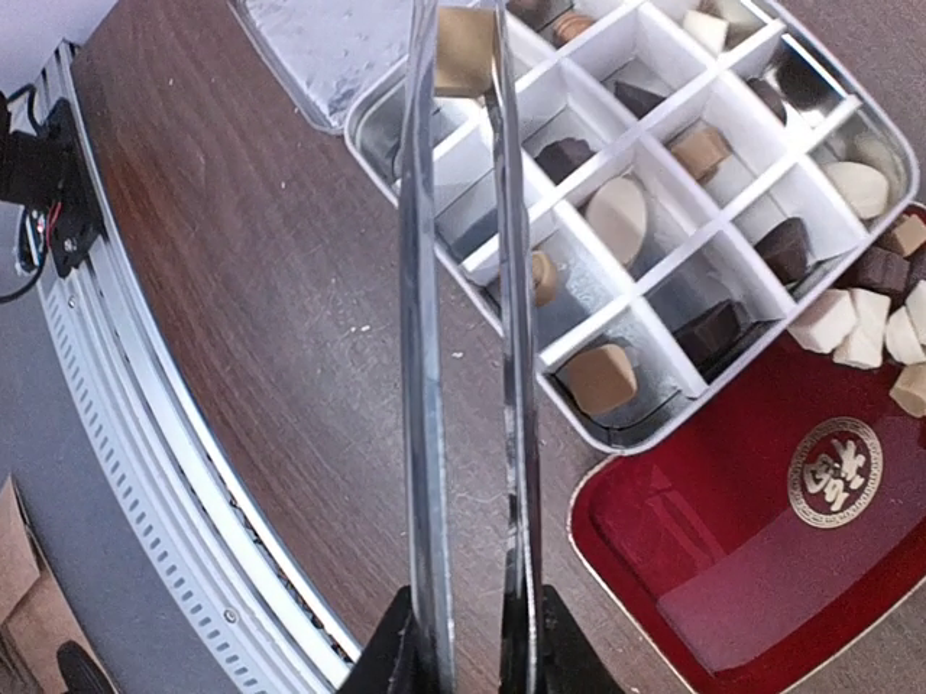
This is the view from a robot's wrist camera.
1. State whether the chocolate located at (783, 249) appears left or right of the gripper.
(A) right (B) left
(A) right
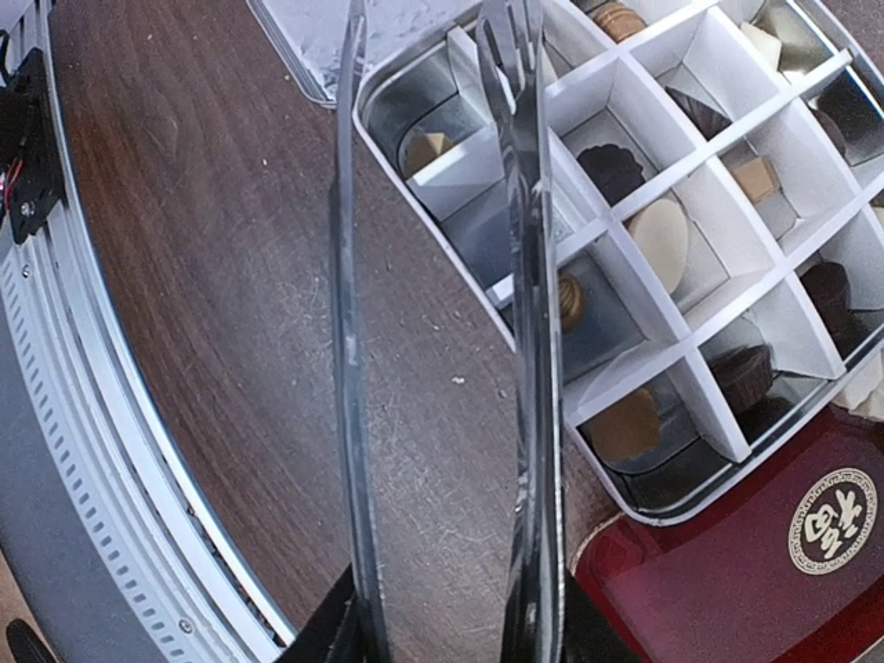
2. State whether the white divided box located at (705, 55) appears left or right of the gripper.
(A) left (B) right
(B) right
